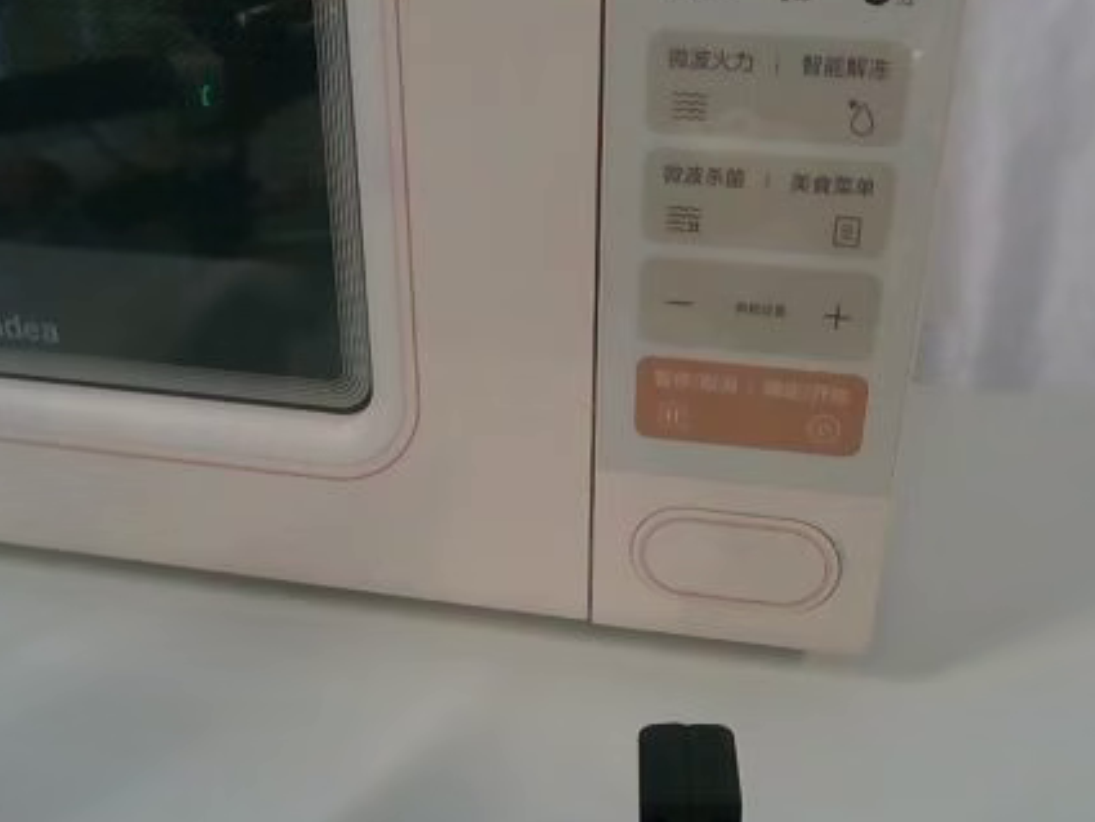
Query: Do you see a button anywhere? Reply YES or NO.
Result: YES
